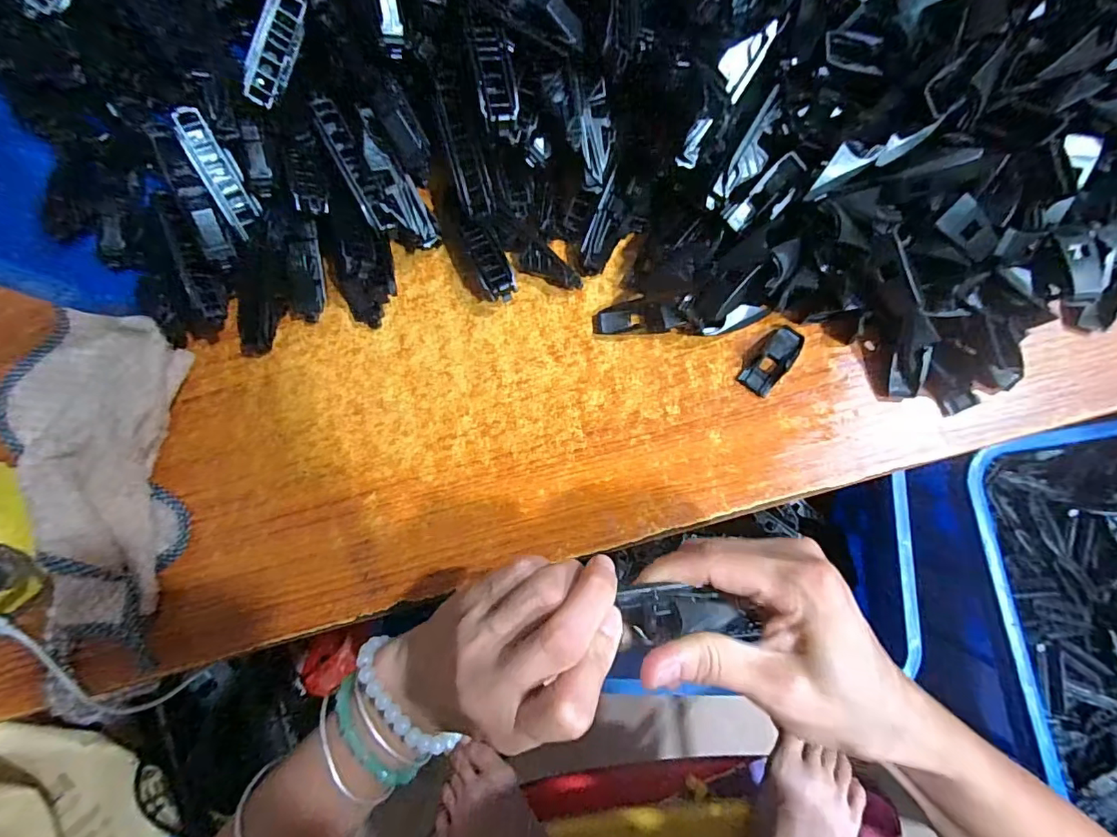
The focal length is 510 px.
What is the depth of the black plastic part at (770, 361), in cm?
29.2
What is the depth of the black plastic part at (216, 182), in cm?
28.6
